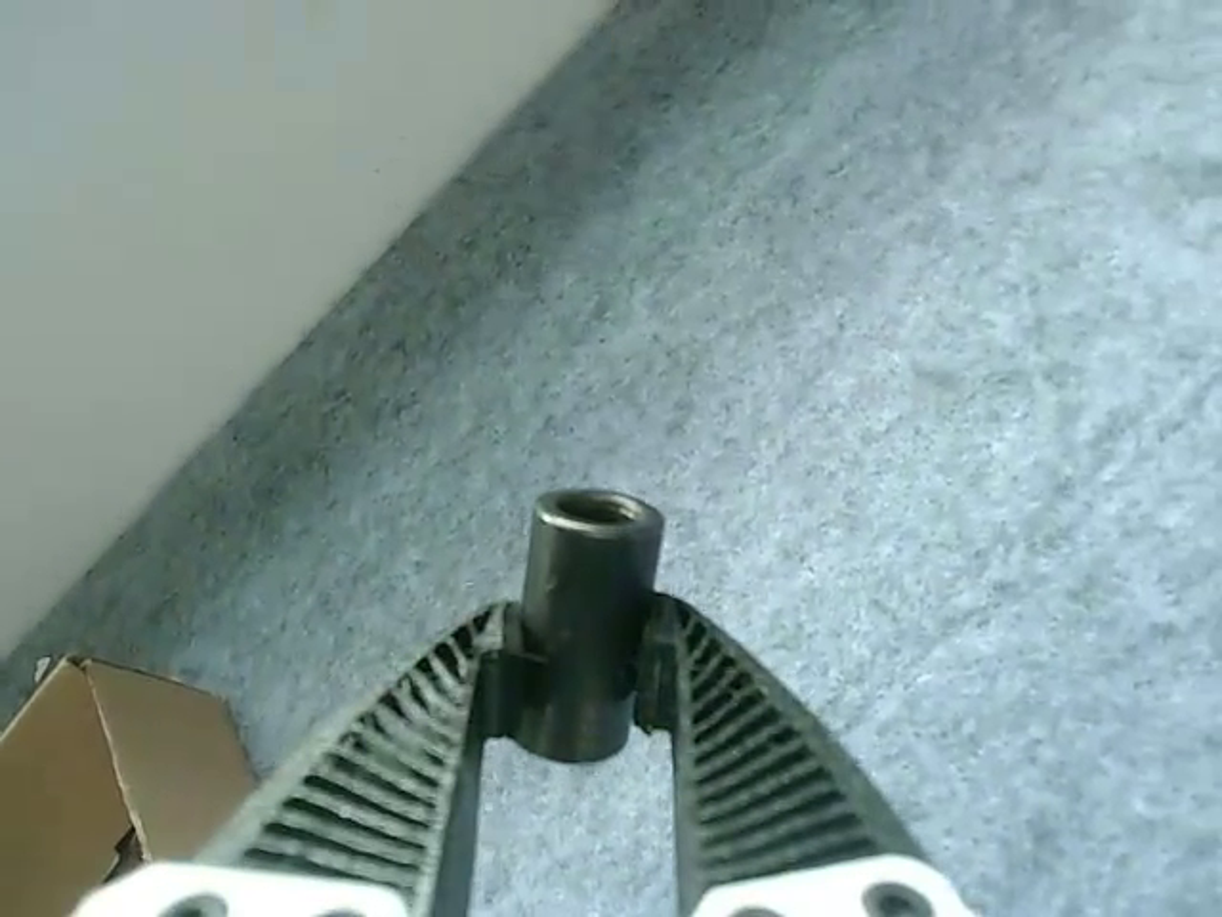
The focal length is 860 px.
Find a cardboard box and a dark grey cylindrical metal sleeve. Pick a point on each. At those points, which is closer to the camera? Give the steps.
Cardboard box: at (125, 768), depth ≈ 24.0 cm
Dark grey cylindrical metal sleeve: at (596, 539), depth ≈ 10.9 cm
Comparison: 10.9 < 24.0
Closer to the camera: dark grey cylindrical metal sleeve
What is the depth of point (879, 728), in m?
0.185
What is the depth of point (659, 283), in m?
0.288
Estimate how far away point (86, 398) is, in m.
0.370
